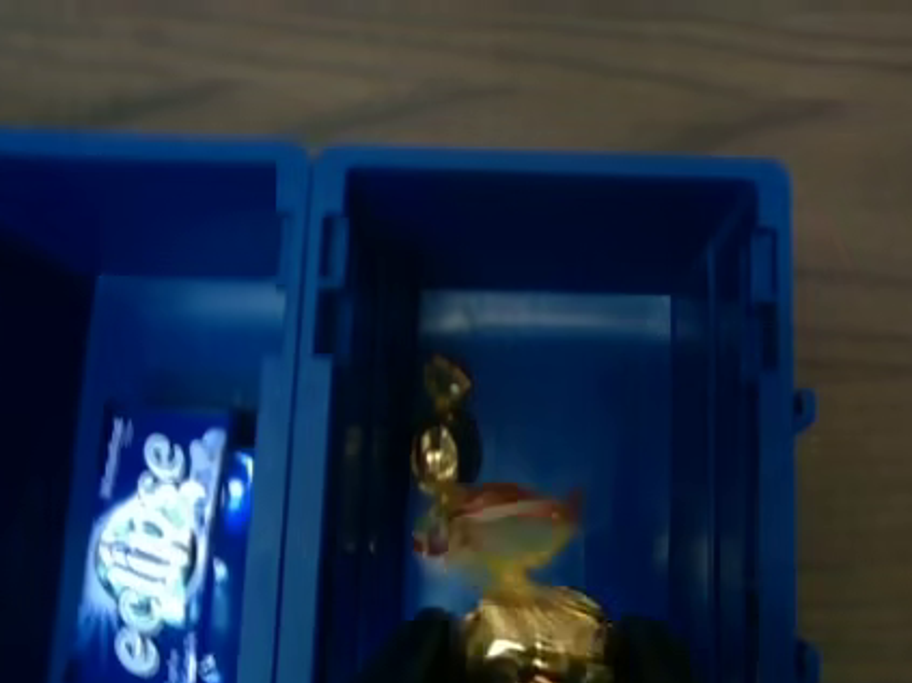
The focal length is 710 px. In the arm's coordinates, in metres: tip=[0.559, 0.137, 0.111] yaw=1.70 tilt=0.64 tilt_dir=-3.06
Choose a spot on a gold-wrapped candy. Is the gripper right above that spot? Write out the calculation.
Gold-wrapped candy: at (535, 645)
Spot straight below the gripper: (550, 611)
Offset right in the image: about -0.002 m
Offset up in the image: about -0.002 m
Image right, in the arm's axes = (cos(yaw), sin(yaw)) = (cos(1.70), sin(1.70)) = (-0.129, 0.992)
Image up, in the arm's axes = (-sin(yaw), cos(yaw)) = (-0.992, -0.129)
Move = offset right * image right + offset up * image up = -0.002 * (-0.129, 0.992) + (-0.002) * (-0.992, -0.129) = (0.002, -0.002) m
Goal = tip + move = (0.559, 0.137) + (0.002, -0.002) = (0.561, 0.135) m
Length of the move = sqrt(0.002^2 + (-0.002)^2) = 0.003 m
Lined up (within 0.02 m)? 0.003 < 0.02, so yes
